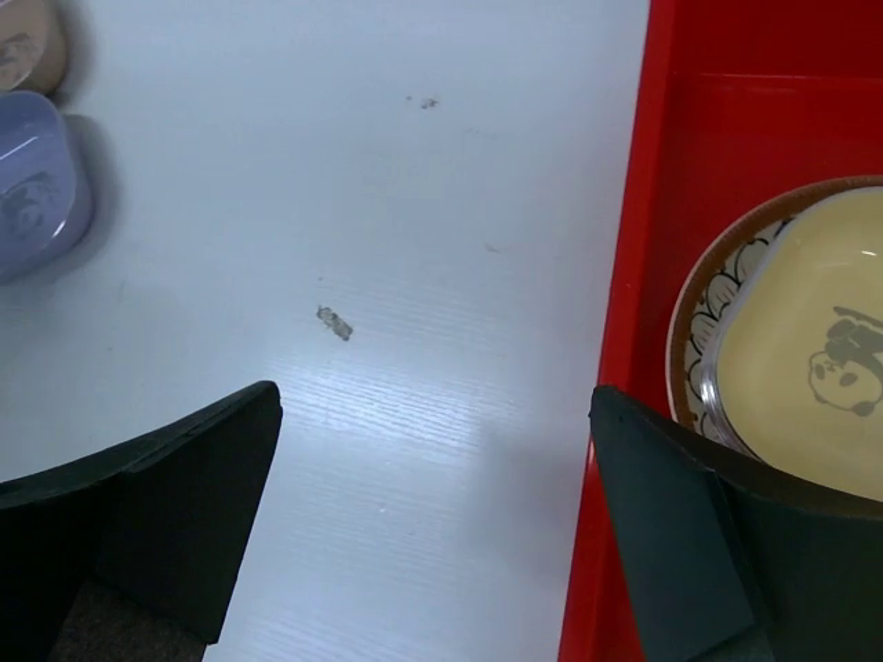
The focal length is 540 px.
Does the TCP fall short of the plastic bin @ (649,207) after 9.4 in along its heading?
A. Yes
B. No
B. No
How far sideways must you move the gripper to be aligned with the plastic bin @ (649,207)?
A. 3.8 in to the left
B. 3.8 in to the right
B. 3.8 in to the right
